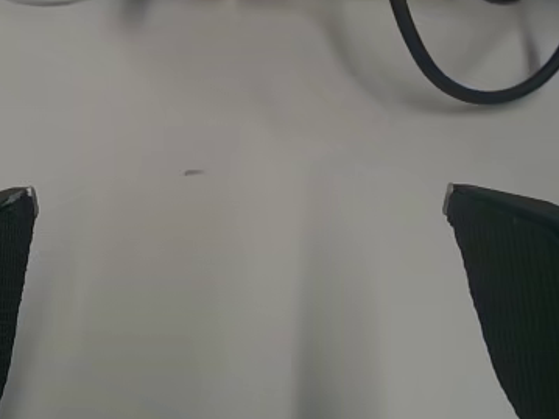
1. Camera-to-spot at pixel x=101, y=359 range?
Approximately 0.161 metres.
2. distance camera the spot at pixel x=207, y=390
0.161 metres.
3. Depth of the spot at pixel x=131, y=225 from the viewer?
The camera is 0.190 metres from the spot at pixel x=131, y=225.
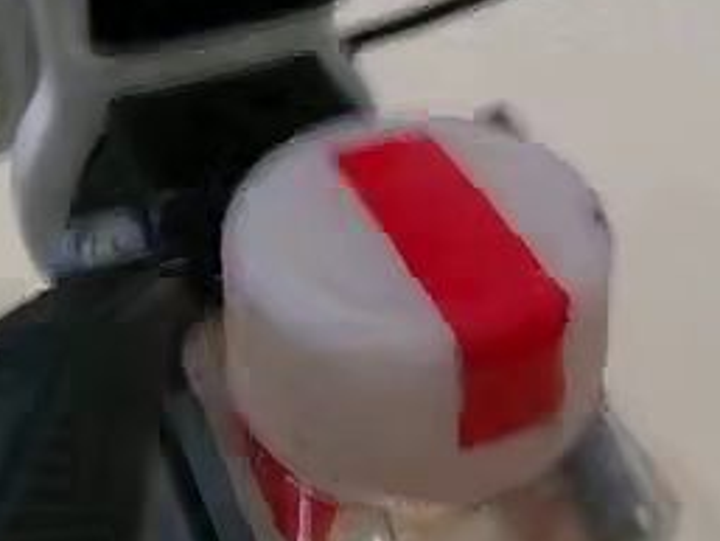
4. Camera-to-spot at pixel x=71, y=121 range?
Approximately 0.181 metres.
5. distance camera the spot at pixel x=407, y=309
0.104 metres.
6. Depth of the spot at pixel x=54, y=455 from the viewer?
The camera is 0.072 metres from the spot at pixel x=54, y=455.
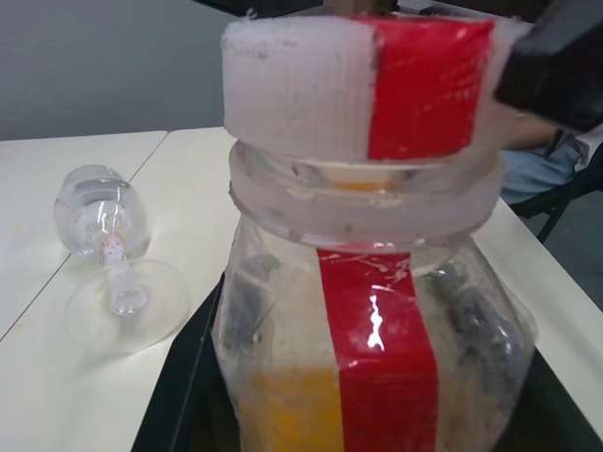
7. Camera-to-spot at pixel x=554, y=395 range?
Approximately 0.061 metres.
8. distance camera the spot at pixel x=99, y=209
0.305 metres.
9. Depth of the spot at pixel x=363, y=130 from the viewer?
The camera is 0.061 metres from the spot at pixel x=363, y=130.
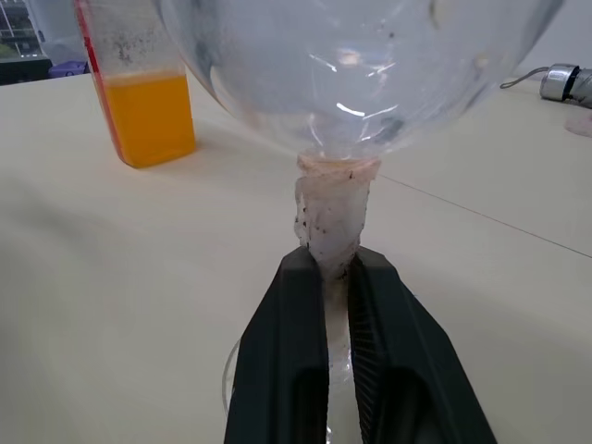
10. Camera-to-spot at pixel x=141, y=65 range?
Approximately 0.243 metres.
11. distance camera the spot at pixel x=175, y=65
0.262 metres.
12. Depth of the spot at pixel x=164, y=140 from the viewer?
The camera is 0.274 metres from the spot at pixel x=164, y=140.
